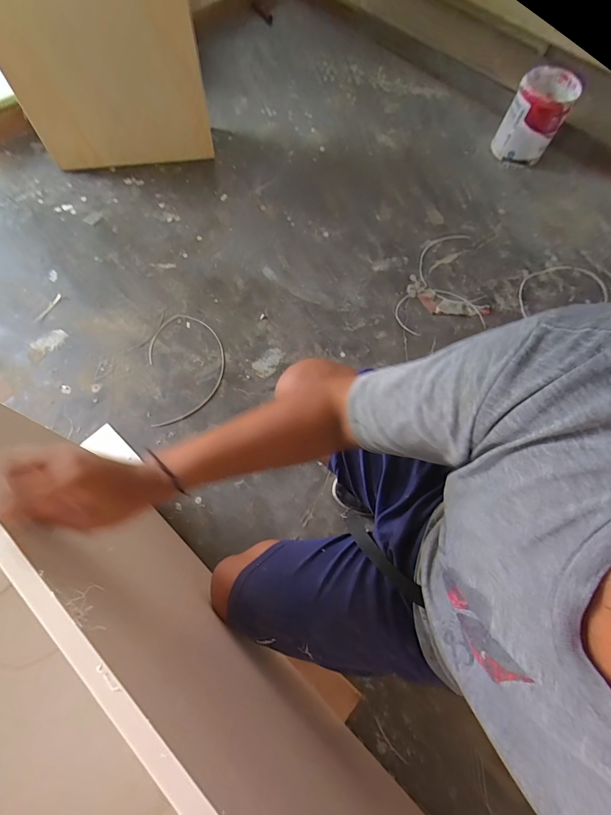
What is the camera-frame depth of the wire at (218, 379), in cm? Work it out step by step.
Edges: (175, 314), (175, 425)
Physical span across the view ≈ 30.3 cm
Span in pixels = 425 - 314 = 111 px
Focal length ≈ 350 px
Depth = focal length × physical span / span in pixels = 350 × 30.3 / 111 = 95.5 cm
